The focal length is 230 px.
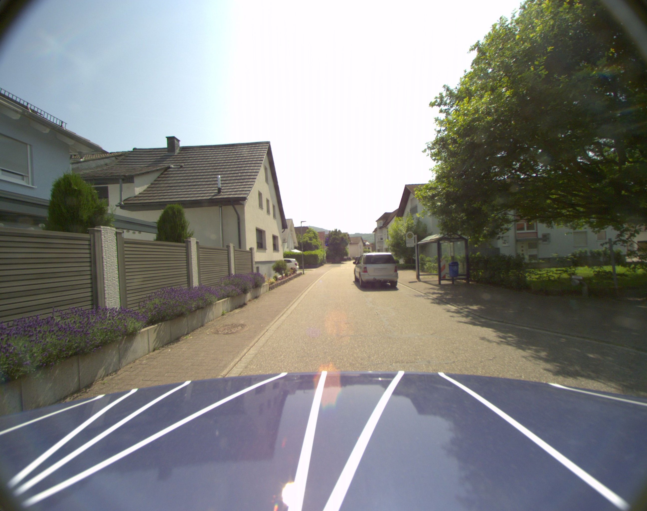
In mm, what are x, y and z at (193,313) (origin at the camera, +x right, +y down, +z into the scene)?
(-2752, 1161, 4761)

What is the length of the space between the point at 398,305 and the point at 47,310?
7.87 metres

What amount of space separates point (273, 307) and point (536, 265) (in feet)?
72.4

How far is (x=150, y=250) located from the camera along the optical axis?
187 inches

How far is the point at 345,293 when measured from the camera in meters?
10.4

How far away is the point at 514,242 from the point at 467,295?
19570 mm

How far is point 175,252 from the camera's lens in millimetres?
5493

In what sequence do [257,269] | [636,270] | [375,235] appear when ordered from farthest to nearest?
[375,235] > [257,269] > [636,270]

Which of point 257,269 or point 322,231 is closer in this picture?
point 257,269

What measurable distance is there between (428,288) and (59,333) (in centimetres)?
1159

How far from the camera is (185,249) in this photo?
5827 millimetres

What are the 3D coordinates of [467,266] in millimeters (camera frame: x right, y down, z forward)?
(6878, 392, 10932)

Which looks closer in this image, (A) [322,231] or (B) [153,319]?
(B) [153,319]

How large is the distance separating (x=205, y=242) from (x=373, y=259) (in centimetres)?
833

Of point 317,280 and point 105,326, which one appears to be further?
point 317,280

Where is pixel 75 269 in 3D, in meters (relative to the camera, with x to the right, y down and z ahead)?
(-3.69, 0.17, 3.35)

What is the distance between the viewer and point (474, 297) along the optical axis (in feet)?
27.3

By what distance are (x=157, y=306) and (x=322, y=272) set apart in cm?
2051

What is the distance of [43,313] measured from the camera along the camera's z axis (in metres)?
2.98

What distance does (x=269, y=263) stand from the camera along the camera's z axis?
1563 cm

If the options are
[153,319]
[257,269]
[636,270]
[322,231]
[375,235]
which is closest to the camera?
[153,319]

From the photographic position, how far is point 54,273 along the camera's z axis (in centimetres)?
312

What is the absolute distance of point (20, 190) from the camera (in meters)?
6.65
